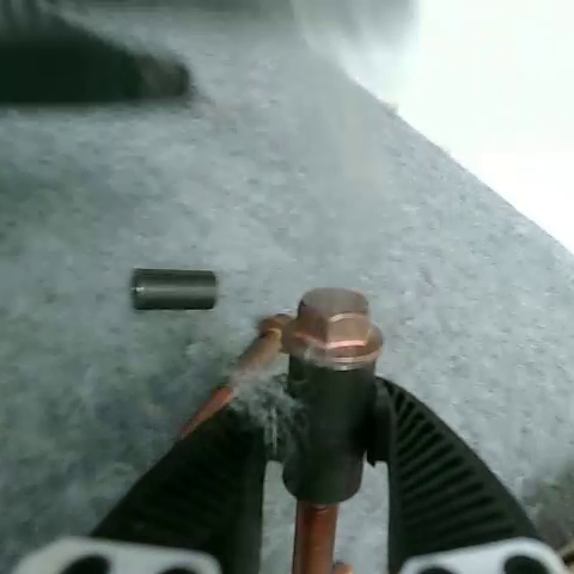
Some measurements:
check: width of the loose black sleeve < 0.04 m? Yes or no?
Yes
